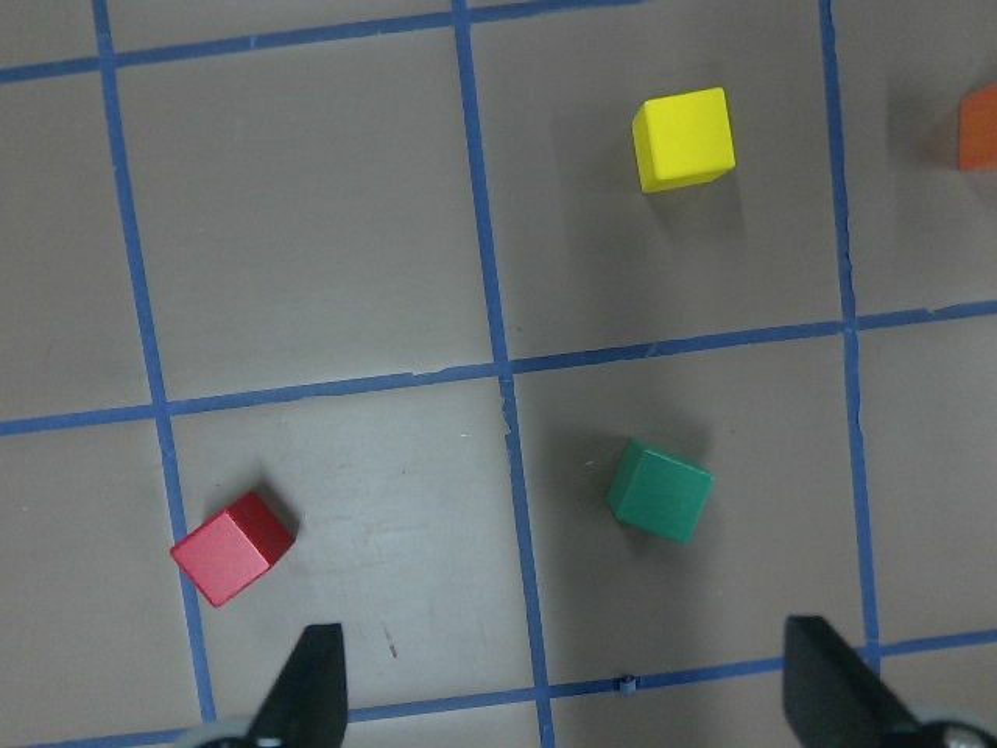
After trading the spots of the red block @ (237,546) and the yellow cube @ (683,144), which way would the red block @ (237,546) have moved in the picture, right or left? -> Right
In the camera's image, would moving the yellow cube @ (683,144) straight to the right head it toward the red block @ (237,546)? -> No
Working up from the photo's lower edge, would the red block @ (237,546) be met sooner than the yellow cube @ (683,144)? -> Yes
